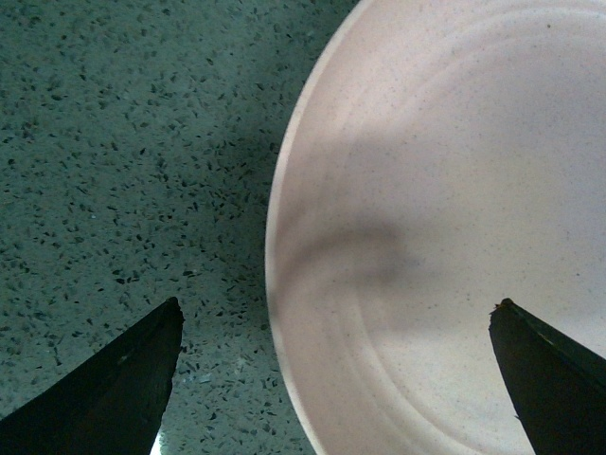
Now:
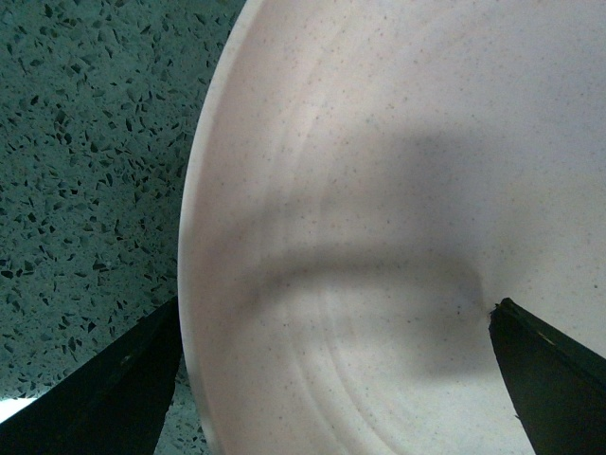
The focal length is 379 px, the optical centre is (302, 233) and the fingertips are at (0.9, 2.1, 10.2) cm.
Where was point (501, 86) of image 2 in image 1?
[486, 123]
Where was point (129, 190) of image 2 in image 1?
[210, 213]
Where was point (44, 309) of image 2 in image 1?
[147, 307]
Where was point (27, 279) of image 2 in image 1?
[135, 284]
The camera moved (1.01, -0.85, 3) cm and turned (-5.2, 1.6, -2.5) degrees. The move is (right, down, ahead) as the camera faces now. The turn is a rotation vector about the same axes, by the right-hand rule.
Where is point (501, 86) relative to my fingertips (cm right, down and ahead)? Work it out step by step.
Match in image 1: (486, 123)
Lens distortion: small
Corrected for the turn = (486, 123) rotated by (5.2, -1.6, 2.5) degrees = (484, 95)
Parallax in x = 484 - 501 = -17 px
Pixels from centre = 484 - 302 = 182 px
Depth = (focal length * move right - pixels from centre * move ahead) / parallax = (379 * 1.01 - 182 * 3) / (-17) = (382.79 - 546) / (-17) = -163.21 / (-17) = 9.6 cm
Right of the camera = (x - centre x) * depth / focal length = (501 - 302) * 9.6 / 379 = 5.0 cm
Down from the camera = (y - centre y) * depth / focal length = (86 - 233) * 9.6 / 379 = -3.7 cm
From the fingertips = (right, down, depth) - fingertips = (5.0, -3.7, 9.6) - (0.9, 2.1, 10.2) = (4.1, -5.8, -0.6) cm
Between the fingers? no
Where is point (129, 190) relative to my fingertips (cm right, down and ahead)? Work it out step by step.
Match in image 1: (210, 213)
Lens distortion: small
Corrected for the turn = (210, 213) rotated by (5.2, -1.6, 2.5) degrees = (200, 174)
Parallax in x = 200 - 129 = 71 px
Pixels from centre = 200 - 302 = -102 px
Depth = (focal length * move right - pixels from centre * move ahead) / parallax = (379 * 1.01 - (-102) * 3) / 71 = (382.79 - (-306)) / 71 = 688.79 / 71 = 9.7 cm
Right of the camera = (x - centre x) * depth / focal length = (129 - 302) * 9.7 / 379 = -4.4 cm
Down from the camera = (y - centre y) * depth / focal length = (190 - 233) * 9.7 / 379 = -1.1 cm
From the fingertips = (right, down, depth) - fingertips = (-4.4, -1.1, 9.7) - (0.9, 2.1, 10.2) = (-5.3, -3.2, -0.5) cm
Between the fingers? no
